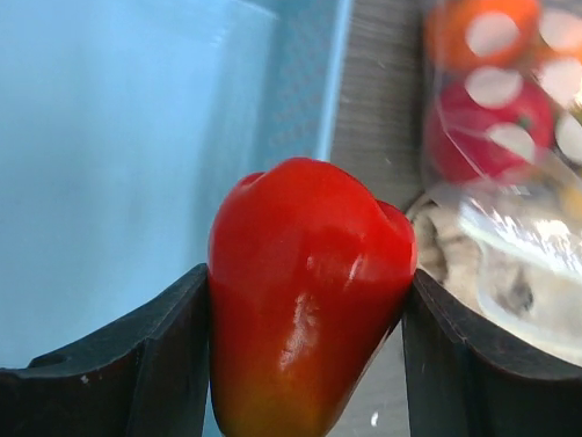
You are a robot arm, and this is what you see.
Q: From where this photo was taken, how far away is point (139, 183)? [cm] Leave out the unit.
A: 26.6
Q: In this image, is point (422, 365) over 24 cm away from the camera? Write 1 for yes and 0 for no.
A: 0
Q: Looking at this photo, would you say point (507, 221) is nearer to the camera than point (193, 307)? Write 1 for yes and 0 for no.
A: 0
